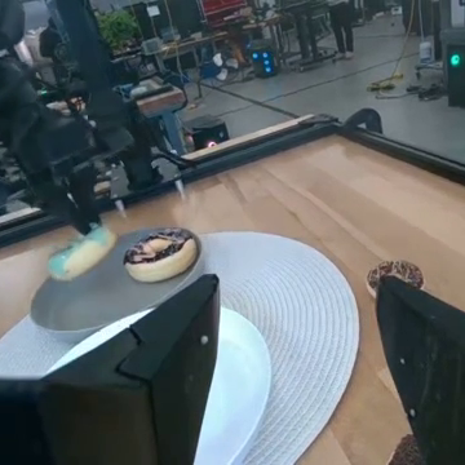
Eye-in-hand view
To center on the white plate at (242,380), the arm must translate left.
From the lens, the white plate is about 30 centimeters away.
